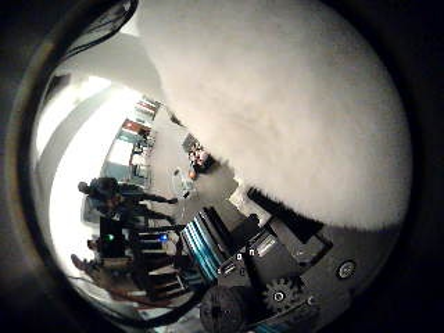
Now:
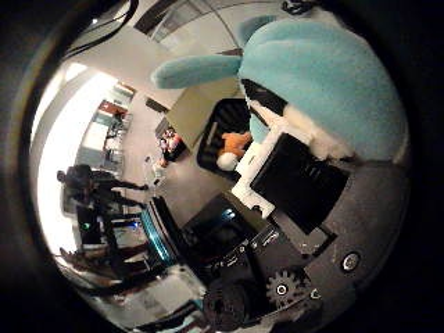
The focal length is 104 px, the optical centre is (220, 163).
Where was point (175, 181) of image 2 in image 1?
[206, 193]
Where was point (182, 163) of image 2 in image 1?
[213, 175]
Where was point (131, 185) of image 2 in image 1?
[159, 198]
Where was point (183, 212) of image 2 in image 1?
hidden
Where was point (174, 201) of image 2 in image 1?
hidden
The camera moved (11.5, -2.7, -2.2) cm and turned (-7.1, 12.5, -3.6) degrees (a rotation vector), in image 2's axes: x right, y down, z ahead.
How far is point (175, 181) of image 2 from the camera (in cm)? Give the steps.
Same point in image 1: (206, 193)
Lens distortion: small
Without the rotation = (206, 193) rotated by (7.1, -12.5, 3.6) degrees = (181, 179)
Shift in x = 181 − 175 = 6 px, too small to triangulate
Depth ≈ 137.1 cm
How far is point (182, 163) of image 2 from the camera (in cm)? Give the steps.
Same point in image 1: (213, 175)
Lens distortion: small
Without the rotation = (213, 175) rotated by (7.1, -12.5, 3.6) degrees = (189, 161)
Shift in x = 189 − 182 = 7 px, too small to triangulate
Depth ≈ 135.5 cm
